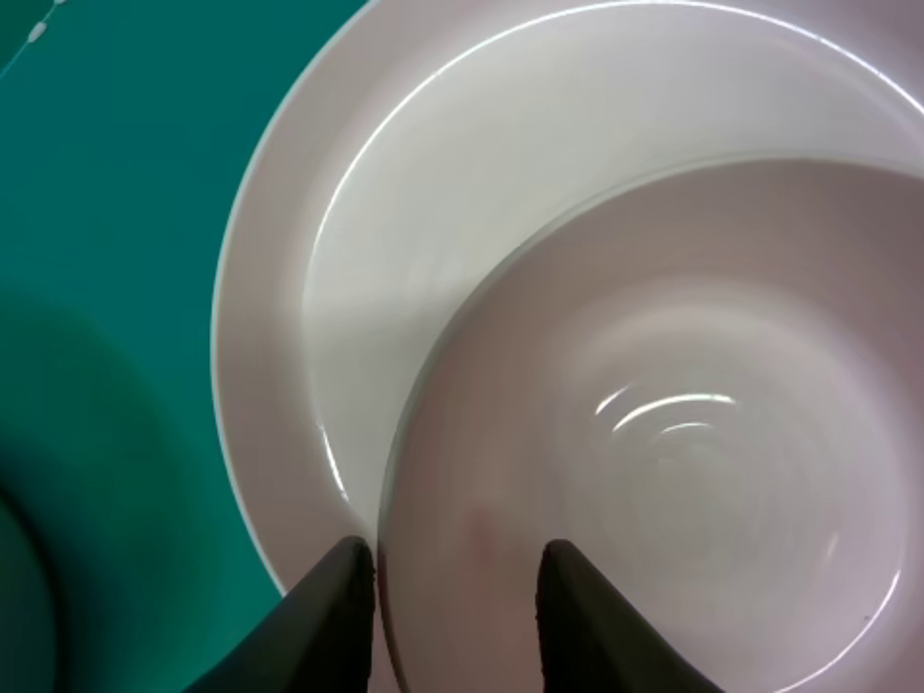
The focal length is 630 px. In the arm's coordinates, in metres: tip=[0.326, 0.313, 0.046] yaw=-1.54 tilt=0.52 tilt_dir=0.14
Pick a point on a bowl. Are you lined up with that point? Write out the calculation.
Bowl: at (747, 384)
Where the gripper would land: (460, 539)
Error right in the picture ≈ 0.059 m
Error up in the picture ≈ 0.029 m
Picture right, in the arm's axes = (cos(yaw), sin(yaw)) = (cos(-1.54), sin(-1.54)) = (0.031, -1.000)
Picture up, in the arm's axes = (-sin(yaw), cos(yaw)) = (1.000, 0.031)
Move = error right * picture right + error up * picture up = 0.059 * (0.031, -1.000) + 0.029 * (1.000, 0.031) = (0.031, -0.058) m
Goal = tip + move = (0.326, 0.313) + (0.031, -0.058) = (0.357, 0.255) m
Distance to move = sqrt(0.031^2 + (-0.058)^2) = 0.066 m
Lined up (within 0.02 m)? 0.066 >= 0.02, so no
